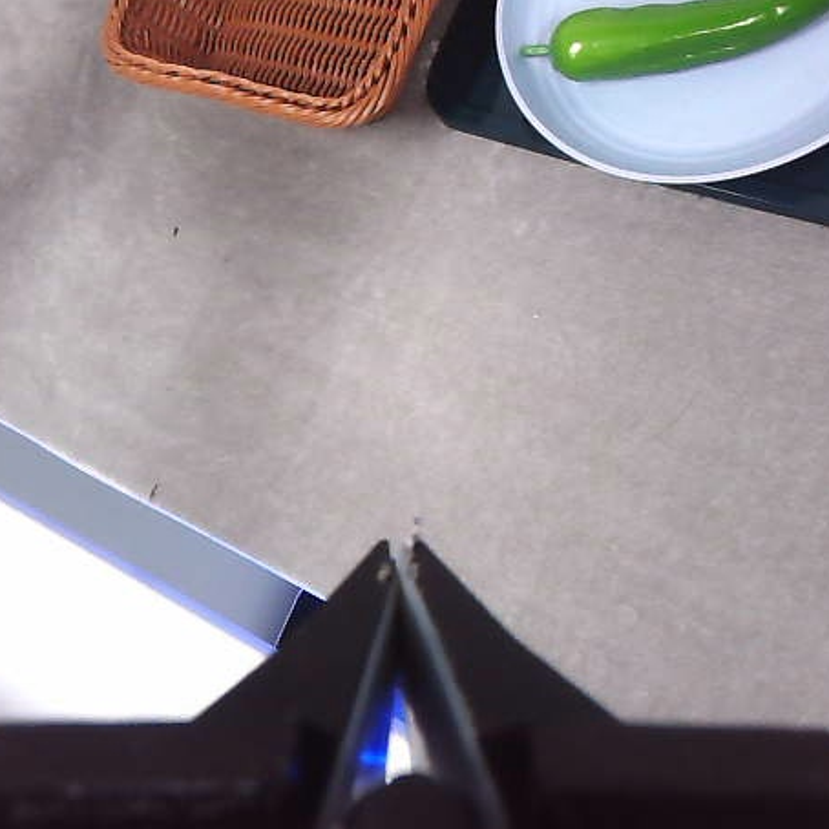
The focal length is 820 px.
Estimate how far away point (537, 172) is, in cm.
42.1
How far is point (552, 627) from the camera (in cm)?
37.5
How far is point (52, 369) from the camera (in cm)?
50.9
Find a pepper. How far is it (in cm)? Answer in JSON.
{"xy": [691, 35], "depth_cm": 37.3}
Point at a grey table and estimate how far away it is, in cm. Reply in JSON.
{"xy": [587, 388], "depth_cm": 39.0}
